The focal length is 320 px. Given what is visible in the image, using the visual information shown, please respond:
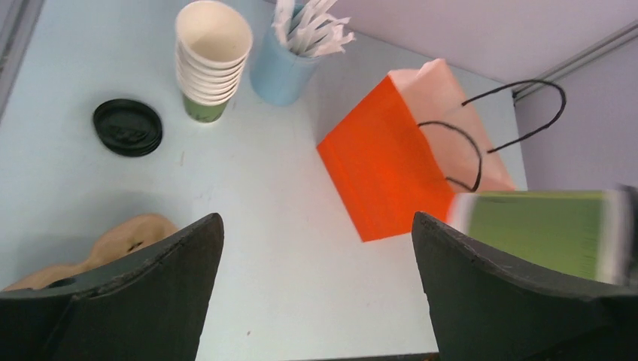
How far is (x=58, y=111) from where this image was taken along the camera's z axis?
48.6 centimetres

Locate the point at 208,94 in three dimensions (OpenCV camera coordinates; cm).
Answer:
(-15.8, -12.3, 45.4)

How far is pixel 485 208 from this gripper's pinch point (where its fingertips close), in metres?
0.160

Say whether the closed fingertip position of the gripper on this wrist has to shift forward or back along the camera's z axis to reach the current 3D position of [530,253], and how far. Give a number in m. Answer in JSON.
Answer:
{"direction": "forward", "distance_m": 0.066}

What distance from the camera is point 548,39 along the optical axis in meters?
0.792

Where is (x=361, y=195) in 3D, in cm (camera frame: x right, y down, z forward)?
(7.2, 2.5, 56.9)

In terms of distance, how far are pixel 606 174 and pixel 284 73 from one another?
0.796 m

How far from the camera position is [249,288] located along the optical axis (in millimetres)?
527

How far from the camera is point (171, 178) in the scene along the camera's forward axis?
52.5cm

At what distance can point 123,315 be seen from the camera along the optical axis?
73 millimetres

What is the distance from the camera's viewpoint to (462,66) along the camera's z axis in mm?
893

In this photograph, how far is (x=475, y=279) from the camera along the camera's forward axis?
89 mm

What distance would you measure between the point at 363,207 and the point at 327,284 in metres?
0.153

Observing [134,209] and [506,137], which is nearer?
[134,209]

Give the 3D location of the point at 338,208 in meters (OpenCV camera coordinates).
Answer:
(0.035, 0.052, 0.628)

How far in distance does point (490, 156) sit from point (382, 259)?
11.39 inches

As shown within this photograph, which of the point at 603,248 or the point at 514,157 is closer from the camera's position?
the point at 603,248

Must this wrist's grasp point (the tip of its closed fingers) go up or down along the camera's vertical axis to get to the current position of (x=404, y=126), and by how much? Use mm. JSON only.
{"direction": "up", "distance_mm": 90}

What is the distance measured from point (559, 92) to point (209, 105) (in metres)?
0.937

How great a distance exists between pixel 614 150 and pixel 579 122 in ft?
0.375

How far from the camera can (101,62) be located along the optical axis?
529 millimetres

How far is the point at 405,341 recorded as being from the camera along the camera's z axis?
610 mm

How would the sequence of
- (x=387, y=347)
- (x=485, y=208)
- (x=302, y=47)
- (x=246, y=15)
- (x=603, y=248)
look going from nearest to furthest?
(x=603, y=248)
(x=485, y=208)
(x=302, y=47)
(x=387, y=347)
(x=246, y=15)

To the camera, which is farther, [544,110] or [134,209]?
[544,110]

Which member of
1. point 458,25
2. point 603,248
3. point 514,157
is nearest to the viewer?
point 603,248

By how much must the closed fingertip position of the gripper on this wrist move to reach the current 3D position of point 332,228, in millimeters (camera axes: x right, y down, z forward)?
(25, 70, 463)

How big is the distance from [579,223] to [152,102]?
58.6cm
